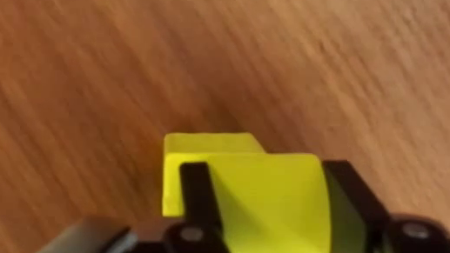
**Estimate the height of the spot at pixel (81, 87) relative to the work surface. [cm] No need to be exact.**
0 centimeters.

